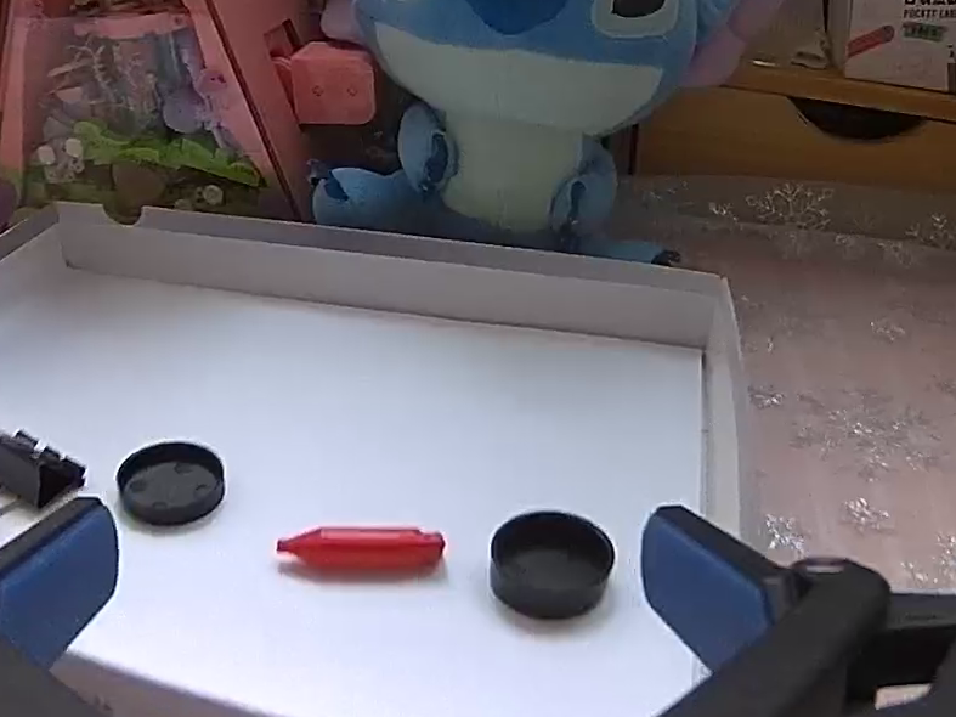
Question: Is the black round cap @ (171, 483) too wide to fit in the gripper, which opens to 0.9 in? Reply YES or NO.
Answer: YES.

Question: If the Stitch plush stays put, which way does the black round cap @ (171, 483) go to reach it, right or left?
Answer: Right.

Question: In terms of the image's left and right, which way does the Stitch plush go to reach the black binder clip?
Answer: Left.

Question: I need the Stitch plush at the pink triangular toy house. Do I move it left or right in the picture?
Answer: Left.

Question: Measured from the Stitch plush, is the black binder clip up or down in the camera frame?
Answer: Down.

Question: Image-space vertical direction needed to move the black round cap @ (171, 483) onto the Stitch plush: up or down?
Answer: Up.

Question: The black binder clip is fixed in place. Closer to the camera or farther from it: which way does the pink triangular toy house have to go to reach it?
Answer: Closer.

